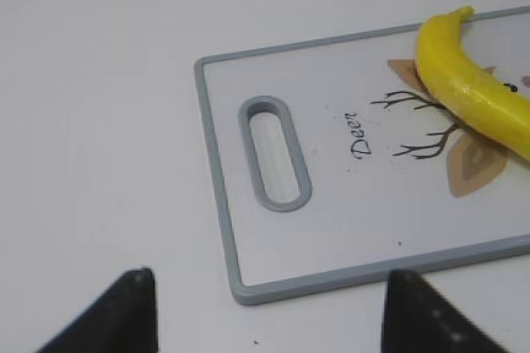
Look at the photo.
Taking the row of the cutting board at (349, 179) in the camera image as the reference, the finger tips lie below it.
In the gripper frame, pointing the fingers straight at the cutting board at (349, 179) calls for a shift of 6.0 centimeters to the right and 9.3 centimeters down.
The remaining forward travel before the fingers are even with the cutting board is 29.4 centimeters.
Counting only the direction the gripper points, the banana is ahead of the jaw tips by 29.7 centimeters.
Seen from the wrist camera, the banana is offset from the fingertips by 16.0 centimeters to the right.
